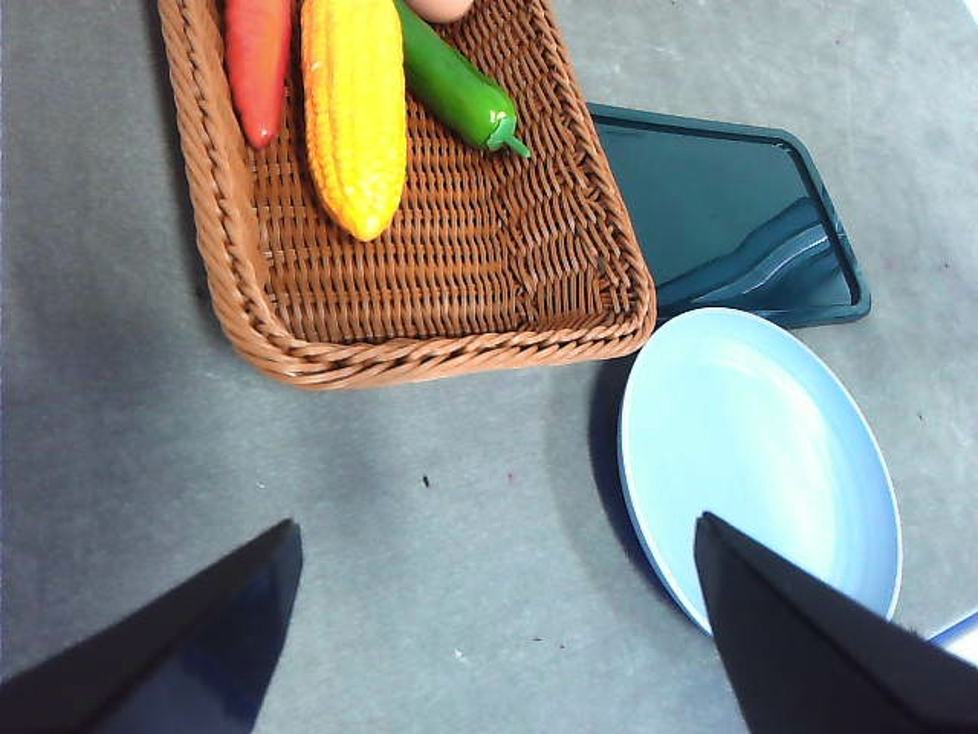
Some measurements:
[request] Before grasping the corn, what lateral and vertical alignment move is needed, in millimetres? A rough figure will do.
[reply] 64 to the left and 71 up
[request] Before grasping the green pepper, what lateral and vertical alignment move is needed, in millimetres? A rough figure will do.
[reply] 25 to the left and 81 up
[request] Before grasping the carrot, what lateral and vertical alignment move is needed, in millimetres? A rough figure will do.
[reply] 109 to the left and 90 up
